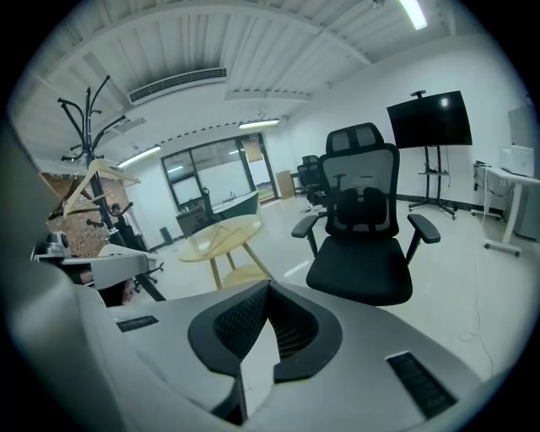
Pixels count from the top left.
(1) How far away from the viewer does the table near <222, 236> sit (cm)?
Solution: roughly 82.8 cm
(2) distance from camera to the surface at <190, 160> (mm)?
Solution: roughly 5014 mm
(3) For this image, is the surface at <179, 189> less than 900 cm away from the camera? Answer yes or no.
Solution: yes
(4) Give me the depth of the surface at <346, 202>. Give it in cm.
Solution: roughly 87.1 cm
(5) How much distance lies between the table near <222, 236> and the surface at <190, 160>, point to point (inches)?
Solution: roughly 227.0 in
